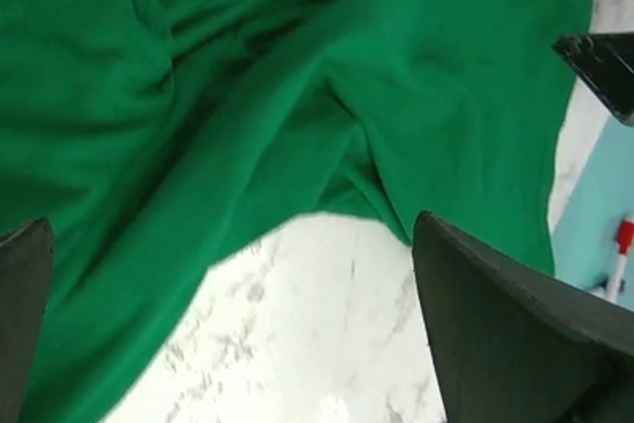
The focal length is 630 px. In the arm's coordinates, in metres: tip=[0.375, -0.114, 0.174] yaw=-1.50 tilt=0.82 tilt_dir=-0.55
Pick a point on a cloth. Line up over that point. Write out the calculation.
Cloth: pixel (155, 59)
Spot straight below the gripper: (60, 132)
Gap right in the picture ≈ 0.045 m
Gap up in the picture ≈ 0.029 m
Picture right, in the arm's axes = (cos(yaw), sin(yaw)) = (cos(-1.50), sin(-1.50)) = (0.071, -0.997)
Picture up, in the arm's axes = (-sin(yaw), cos(yaw)) = (0.997, 0.071)
Move = gap right * picture right + gap up * picture up = 0.045 * (0.071, -0.997) + 0.029 * (0.997, 0.071) = (0.032, -0.043) m
Goal = tip + move = (0.375, -0.114) + (0.032, -0.043) = (0.407, -0.157) m
Distance to move = sqrt(0.032^2 + (-0.043)^2) = 0.054 m
Lined up before the move (within 0.02 m)? 0.054 >= 0.02, so no
